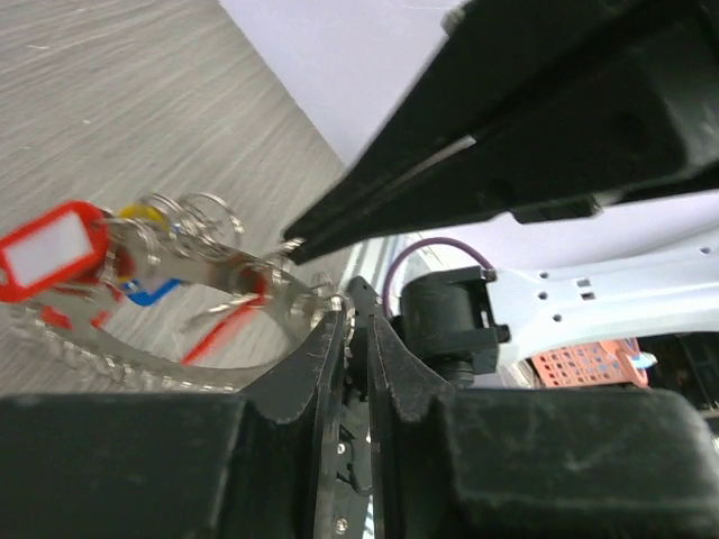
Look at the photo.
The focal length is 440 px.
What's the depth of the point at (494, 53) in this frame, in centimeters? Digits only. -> 9
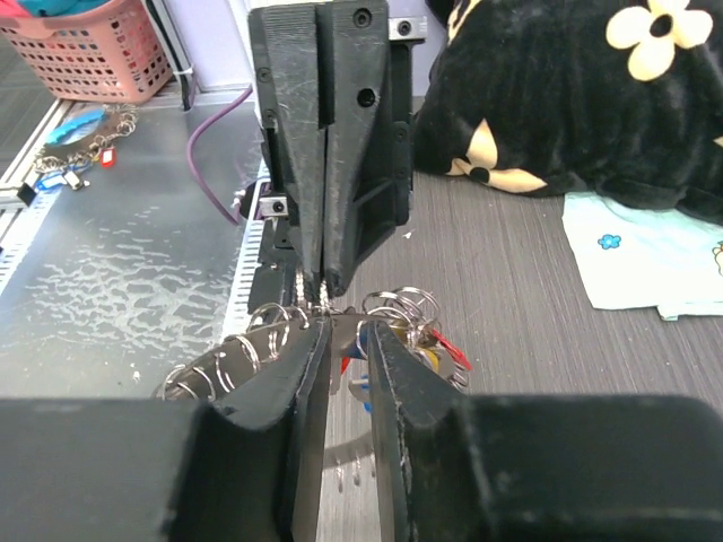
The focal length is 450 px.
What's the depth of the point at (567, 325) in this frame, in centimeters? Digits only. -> 51
